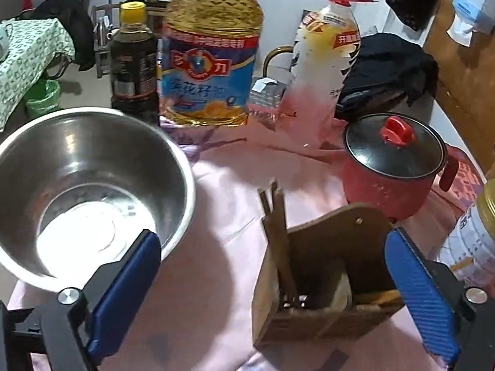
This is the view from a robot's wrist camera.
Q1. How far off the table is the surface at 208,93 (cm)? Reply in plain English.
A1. It's 10.7 cm up.

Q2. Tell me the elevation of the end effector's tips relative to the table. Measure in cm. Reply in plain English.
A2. The drop is 27.0 cm.

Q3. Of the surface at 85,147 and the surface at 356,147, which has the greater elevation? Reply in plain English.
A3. The surface at 356,147 is higher.

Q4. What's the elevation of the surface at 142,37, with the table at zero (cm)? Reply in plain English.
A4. Its height is 21.9 cm.

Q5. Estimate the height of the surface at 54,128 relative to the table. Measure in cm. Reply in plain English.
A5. Its height is 11.2 cm.

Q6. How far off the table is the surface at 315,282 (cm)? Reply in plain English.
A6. Its height is 9.0 cm.

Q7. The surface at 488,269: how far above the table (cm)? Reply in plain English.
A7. Its height is 8.8 cm.

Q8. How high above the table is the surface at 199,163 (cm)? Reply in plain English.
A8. It's 0.0 cm up.

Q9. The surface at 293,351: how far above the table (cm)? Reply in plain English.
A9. Its height is 0.0 cm.

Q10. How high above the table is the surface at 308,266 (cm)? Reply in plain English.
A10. Its height is 11.6 cm.

